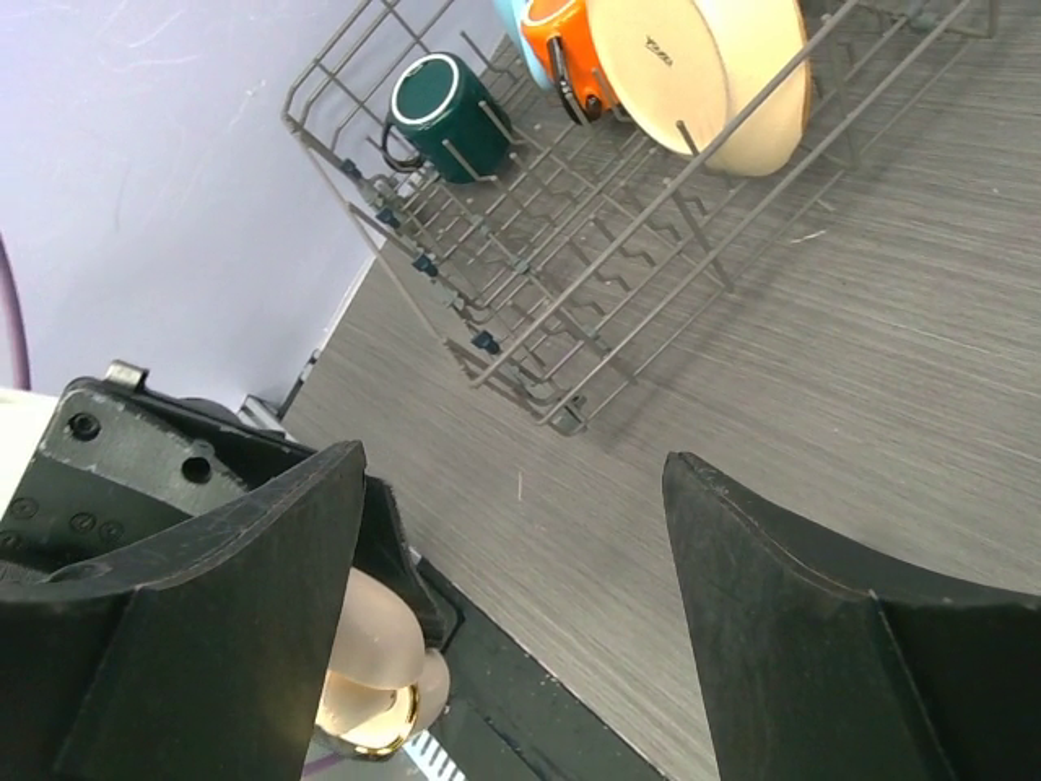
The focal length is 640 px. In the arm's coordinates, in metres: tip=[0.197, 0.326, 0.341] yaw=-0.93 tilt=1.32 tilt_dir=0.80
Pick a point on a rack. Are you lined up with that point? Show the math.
Rack: pixel (537, 239)
Where the gripper would land if lowered straight down: (786, 586)
Offset right in the image ≈ -0.157 m
Offset up in the image ≈ 0.297 m
Image right, in the arm's axes = (cos(yaw), sin(yaw)) = (cos(-0.93), sin(-0.93)) = (0.598, -0.802)
Image up, in the arm's axes = (-sin(yaw), cos(yaw)) = (0.802, 0.598)
Move = offset right · image right + offset up · image up = -0.157 · (0.598, -0.802) + 0.297 · (0.802, 0.598) = (0.144, 0.304) m
Goal = tip + move = (0.197, 0.326) + (0.144, 0.304) = (0.341, 0.630) m
Length of the move = √(0.144² + 0.304²) = 0.336 m
Lined up (within 0.02 m)? 0.336 ≥ 0.02, so no
